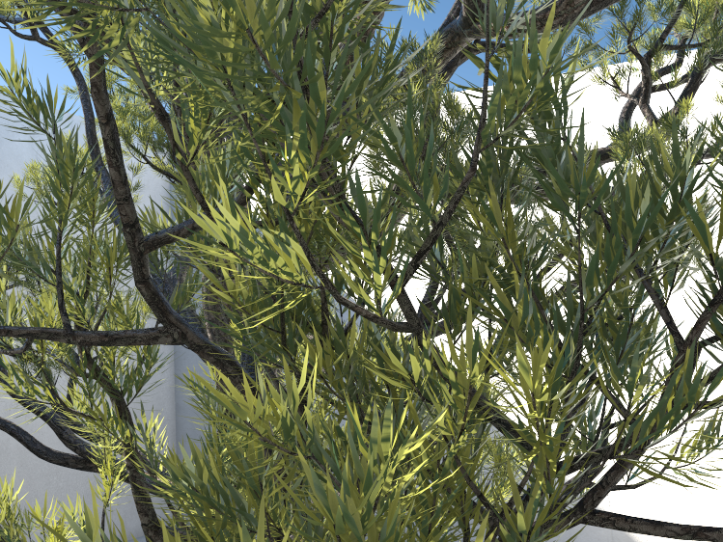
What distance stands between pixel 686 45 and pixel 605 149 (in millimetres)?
258

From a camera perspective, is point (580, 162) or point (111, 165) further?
point (111, 165)

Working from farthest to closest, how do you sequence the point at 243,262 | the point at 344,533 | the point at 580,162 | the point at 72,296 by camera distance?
1. the point at 72,296
2. the point at 580,162
3. the point at 243,262
4. the point at 344,533

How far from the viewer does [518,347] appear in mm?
259

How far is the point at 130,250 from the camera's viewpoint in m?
0.44

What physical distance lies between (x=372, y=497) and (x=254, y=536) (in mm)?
167

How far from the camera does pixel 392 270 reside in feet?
1.04

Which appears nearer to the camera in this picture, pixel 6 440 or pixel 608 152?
pixel 608 152

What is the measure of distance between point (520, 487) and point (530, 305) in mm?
66

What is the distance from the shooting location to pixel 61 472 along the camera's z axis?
198 inches

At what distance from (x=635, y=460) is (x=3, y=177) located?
16.6 feet

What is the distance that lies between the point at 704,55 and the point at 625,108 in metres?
0.32

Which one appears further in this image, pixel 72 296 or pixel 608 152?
pixel 608 152

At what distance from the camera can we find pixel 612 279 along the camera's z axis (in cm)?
30

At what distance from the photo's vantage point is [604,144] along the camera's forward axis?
482cm

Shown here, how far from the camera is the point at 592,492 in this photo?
325mm

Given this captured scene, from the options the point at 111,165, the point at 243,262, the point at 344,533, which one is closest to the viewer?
the point at 344,533

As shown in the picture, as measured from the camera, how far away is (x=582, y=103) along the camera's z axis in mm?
4891

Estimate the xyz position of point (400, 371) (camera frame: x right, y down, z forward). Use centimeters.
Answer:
(1, 4, 31)

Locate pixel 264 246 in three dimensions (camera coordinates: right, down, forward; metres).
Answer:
(-0.03, -0.01, 0.27)

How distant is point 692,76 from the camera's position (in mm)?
1750

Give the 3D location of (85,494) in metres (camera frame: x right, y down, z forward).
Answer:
(-1.73, 1.40, 5.19)

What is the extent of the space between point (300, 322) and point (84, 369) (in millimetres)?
249
